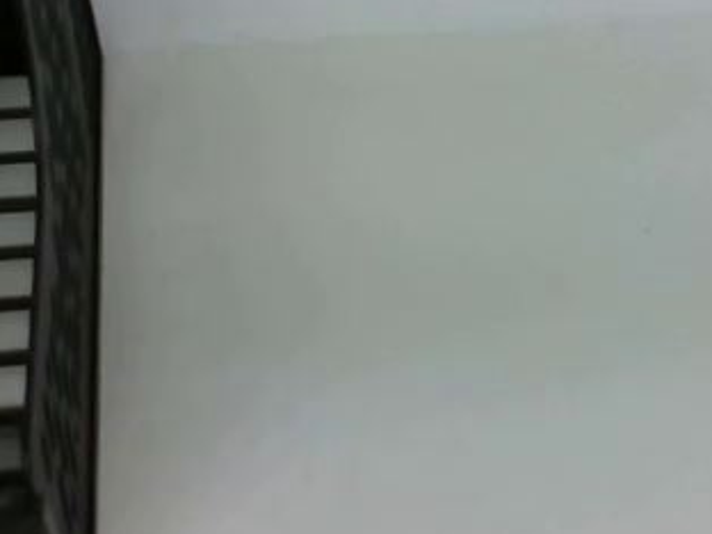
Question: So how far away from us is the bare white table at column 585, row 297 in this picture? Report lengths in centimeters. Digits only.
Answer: 51.9

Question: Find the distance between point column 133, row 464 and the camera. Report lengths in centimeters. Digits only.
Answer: 47.6

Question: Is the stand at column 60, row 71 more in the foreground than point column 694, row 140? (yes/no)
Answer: yes

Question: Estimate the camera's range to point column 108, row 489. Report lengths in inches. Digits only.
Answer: 18.5

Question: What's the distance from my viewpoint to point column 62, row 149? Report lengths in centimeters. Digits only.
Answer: 46.4

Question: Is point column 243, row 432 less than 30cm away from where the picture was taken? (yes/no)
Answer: no

